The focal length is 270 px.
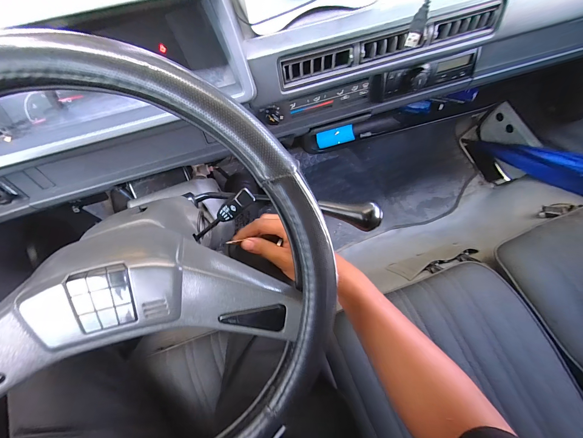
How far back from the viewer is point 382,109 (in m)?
0.48

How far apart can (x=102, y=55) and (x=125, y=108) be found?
187 mm

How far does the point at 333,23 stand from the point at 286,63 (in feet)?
0.24

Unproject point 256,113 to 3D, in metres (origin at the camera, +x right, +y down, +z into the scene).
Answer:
(-0.054, -0.166, 0.419)

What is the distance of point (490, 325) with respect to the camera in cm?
46.4

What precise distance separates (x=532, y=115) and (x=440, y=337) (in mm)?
904

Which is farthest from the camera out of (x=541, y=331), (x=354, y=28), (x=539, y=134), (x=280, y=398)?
(x=539, y=134)

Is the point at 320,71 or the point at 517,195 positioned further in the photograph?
the point at 517,195

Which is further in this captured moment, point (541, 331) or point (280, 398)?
point (541, 331)

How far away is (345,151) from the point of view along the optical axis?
101.3 centimetres

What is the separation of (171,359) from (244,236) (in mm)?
313

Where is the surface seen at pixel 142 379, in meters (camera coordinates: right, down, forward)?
(-0.268, 0.288, 0.478)

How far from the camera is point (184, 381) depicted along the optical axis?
47.8 cm

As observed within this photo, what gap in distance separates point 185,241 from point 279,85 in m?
0.23

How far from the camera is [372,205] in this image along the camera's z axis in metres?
0.32

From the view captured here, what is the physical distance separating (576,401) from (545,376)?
64mm

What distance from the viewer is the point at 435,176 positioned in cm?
103.6

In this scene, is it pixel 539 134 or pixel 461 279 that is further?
pixel 539 134

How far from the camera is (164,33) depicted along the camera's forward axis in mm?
342

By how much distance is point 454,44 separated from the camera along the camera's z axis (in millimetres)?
389

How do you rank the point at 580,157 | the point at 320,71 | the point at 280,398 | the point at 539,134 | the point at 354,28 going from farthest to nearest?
the point at 539,134, the point at 580,157, the point at 320,71, the point at 354,28, the point at 280,398

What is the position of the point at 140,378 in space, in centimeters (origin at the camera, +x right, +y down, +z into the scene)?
(-27.2, 28.7, 47.9)

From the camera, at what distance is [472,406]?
28.7 cm
